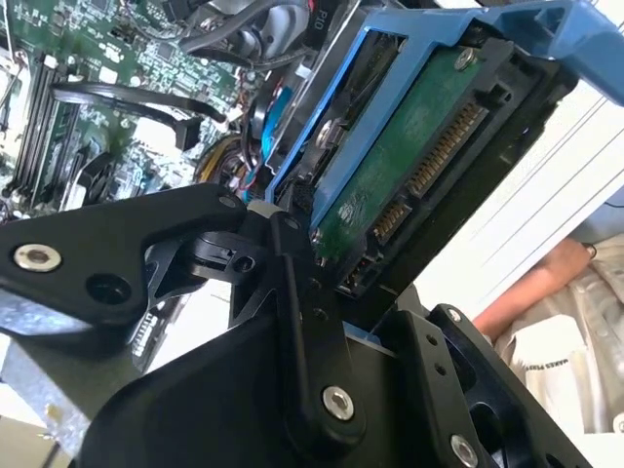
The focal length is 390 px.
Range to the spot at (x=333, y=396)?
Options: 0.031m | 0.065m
0.065m
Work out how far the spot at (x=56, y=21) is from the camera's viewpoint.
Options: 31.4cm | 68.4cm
31.4cm
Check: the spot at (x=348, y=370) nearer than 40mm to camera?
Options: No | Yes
No
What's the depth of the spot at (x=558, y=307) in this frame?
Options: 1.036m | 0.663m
0.663m
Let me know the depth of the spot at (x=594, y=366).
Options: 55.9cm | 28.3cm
55.9cm
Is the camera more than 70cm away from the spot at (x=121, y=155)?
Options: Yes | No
No
